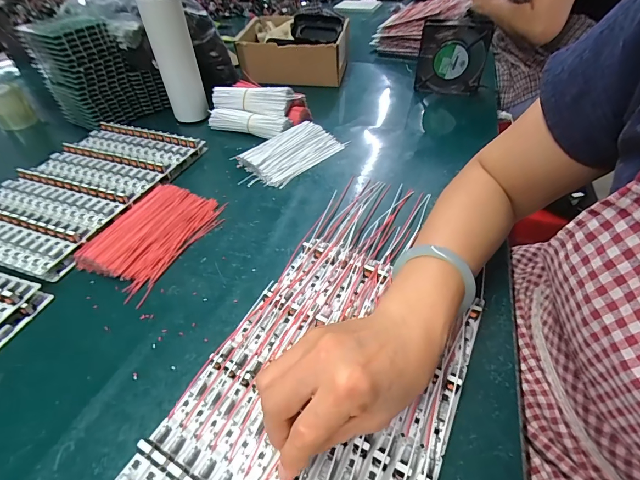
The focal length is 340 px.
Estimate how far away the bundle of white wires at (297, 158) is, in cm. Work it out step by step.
Edge pixels: (247, 185), (336, 139)
Real size ~ 15.7 cm
Size in pixels = sqrt((336 - 247)**2 + (185 - 139)**2) = 100 px
Depth = focal length * real size / size in pixels = 340 * 15.7 / 100 = 53.4 cm
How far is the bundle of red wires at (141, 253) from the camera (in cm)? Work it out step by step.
Edge pixels: (220, 205), (124, 302)
Real size ~ 16.4 cm
Size in pixels = sqrt((220 - 124)**2 + (302 - 205)**2) = 136 px
Depth = focal length * real size / size in pixels = 340 * 16.4 / 136 = 41.0 cm
